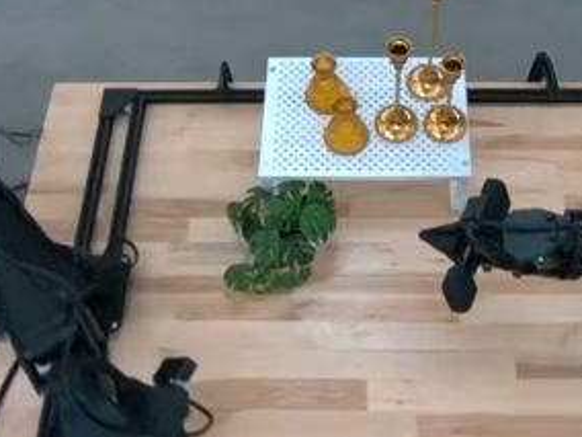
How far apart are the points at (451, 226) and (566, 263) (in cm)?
16.2
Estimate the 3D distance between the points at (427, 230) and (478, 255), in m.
0.090
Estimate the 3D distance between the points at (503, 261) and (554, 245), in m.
0.116
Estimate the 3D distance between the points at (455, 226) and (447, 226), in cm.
1.4
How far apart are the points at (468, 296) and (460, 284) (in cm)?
2.5
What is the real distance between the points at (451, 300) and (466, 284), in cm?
3.2
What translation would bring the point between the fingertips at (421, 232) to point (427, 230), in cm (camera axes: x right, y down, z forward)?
0.8, -0.4, -0.9
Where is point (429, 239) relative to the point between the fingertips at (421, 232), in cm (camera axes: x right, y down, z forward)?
1.0, 0.8, -1.3
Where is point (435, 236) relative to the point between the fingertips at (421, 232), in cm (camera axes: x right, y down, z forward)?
1.8, 0.4, -2.5
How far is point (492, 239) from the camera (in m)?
0.797
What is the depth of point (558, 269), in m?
0.797
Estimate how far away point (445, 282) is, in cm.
81.5
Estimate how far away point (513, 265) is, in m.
0.830
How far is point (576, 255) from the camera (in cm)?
76.6
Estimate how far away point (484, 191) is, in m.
0.891
